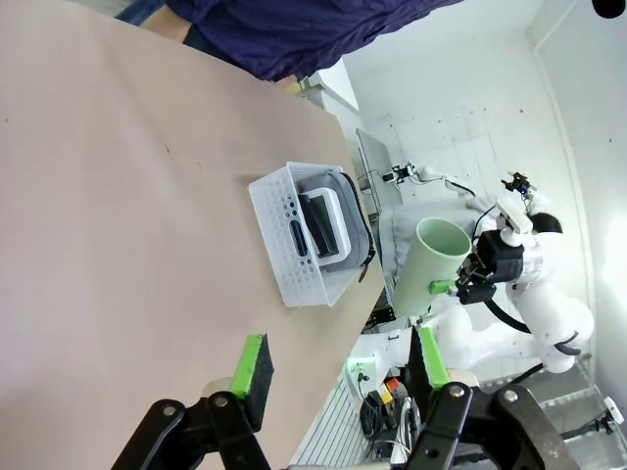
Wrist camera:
Is the camera more than 0.3 m away from the basket located at (x=280, y=230)? Yes or no? Answer: yes
i need the depth for the spot at (x=339, y=403)
[metres] Just the number. Answer: 0.935
distance camera the spot at (x=290, y=338)
[metres] Just the number. Answer: 0.520
What is the direct line distance between the spot at (x=228, y=106) and the basket located at (x=280, y=230)? [metres] Just the number. Answer: 0.211
